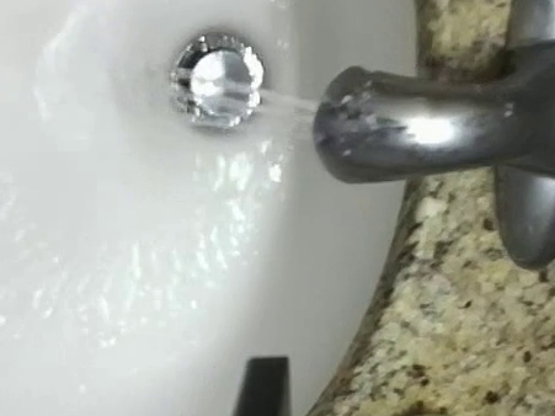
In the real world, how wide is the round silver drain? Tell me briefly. Probably around 5.2 centimetres.
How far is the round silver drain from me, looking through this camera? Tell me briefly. Looks like 51.3 centimetres.
